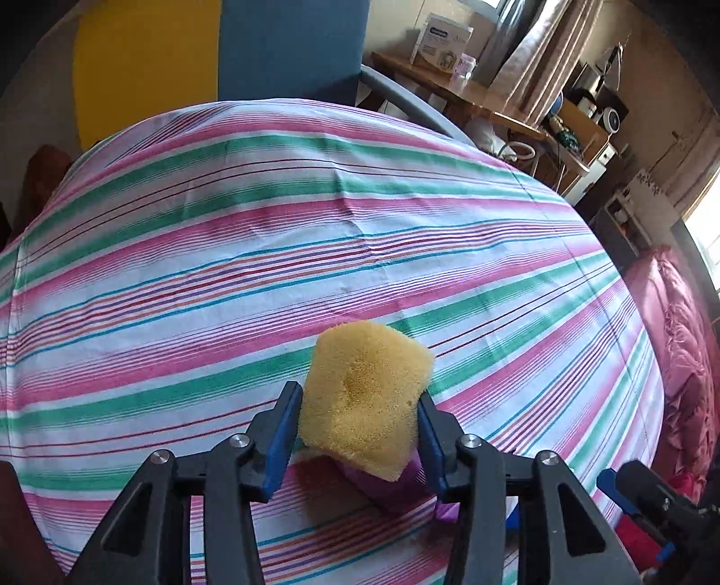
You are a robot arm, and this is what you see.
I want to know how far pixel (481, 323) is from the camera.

8.3 in

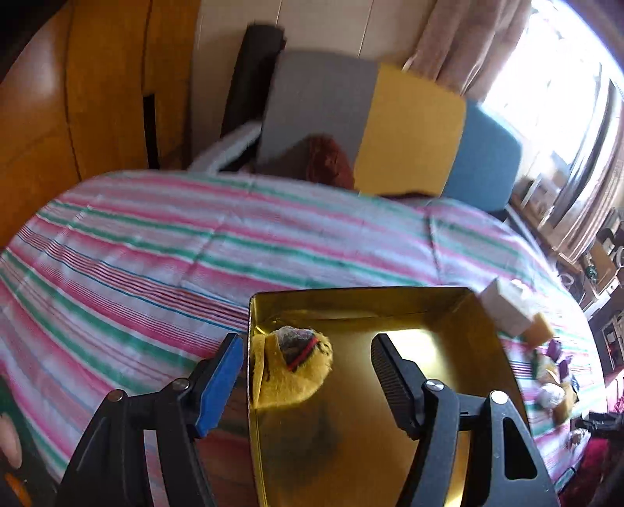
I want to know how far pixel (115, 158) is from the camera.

23.3 in

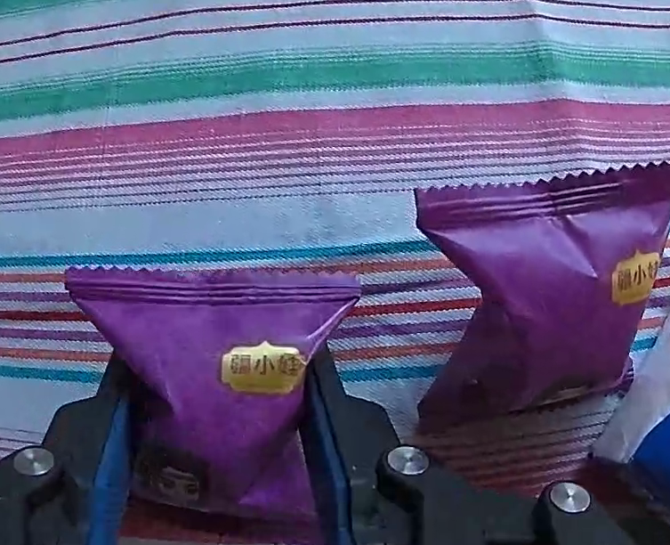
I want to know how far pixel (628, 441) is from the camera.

4.0 in

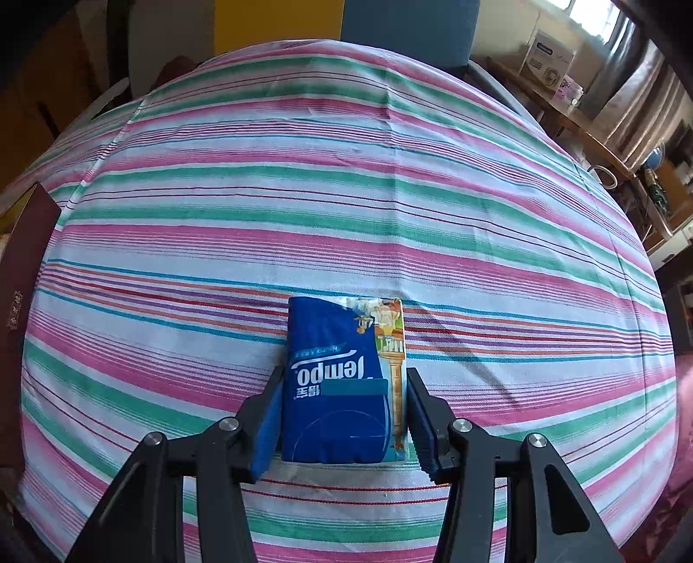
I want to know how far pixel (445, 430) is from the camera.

3.0 in

